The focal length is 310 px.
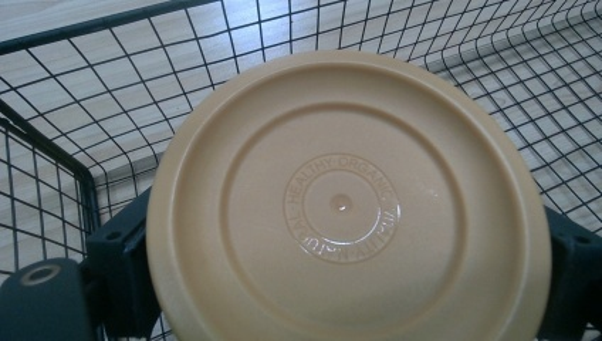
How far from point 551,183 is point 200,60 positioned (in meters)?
0.210

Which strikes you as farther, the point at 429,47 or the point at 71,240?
the point at 429,47

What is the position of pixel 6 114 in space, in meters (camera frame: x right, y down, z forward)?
(-0.106, -0.020, 0.110)

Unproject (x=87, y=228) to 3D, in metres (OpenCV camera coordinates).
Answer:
(-0.100, 0.027, 0.143)

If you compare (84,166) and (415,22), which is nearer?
(84,166)

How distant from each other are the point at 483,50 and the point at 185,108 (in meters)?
0.193

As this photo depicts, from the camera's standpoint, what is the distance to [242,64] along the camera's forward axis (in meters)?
0.188

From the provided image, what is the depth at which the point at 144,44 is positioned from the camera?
7.67 inches

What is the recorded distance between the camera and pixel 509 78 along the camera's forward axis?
19.2 centimetres

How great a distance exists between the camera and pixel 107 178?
0.155 metres

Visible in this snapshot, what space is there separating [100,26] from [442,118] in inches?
4.22

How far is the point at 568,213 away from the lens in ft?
0.506

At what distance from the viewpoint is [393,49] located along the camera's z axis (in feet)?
0.652

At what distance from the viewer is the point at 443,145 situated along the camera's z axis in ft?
0.218

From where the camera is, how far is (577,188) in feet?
0.528

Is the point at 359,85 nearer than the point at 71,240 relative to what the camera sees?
Yes

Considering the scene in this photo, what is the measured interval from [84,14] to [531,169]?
289 mm

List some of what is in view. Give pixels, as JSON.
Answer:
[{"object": "tan plastic lid", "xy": [348, 206]}]
